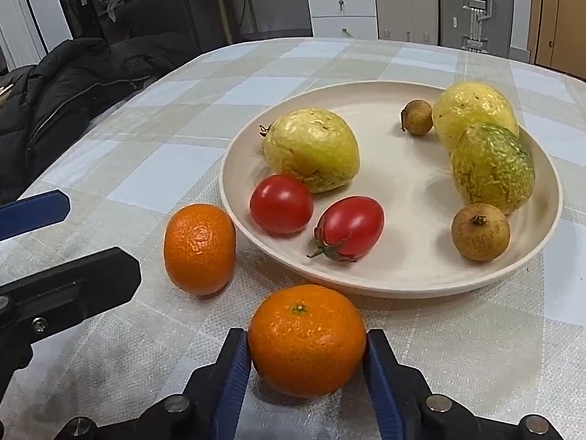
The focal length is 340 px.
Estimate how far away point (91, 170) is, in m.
0.286
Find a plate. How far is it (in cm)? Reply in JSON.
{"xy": [404, 173], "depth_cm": 20.7}
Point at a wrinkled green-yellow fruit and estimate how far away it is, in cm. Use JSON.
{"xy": [310, 145], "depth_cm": 16.7}
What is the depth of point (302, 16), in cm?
217.5
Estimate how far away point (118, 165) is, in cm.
27.7
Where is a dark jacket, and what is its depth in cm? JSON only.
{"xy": [49, 108], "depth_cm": 53.9}
